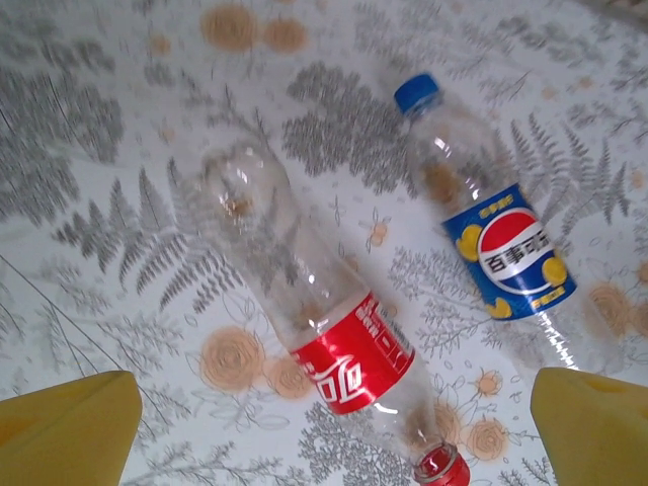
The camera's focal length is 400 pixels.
Measured only along the gripper's pointing direction, how far away from the fingertips is the red-label bottle located at (349, 371)?
=> 88mm
What's the sideways correction so the jaws line up with the red-label bottle located at (349, 371)?
=> right: 10mm
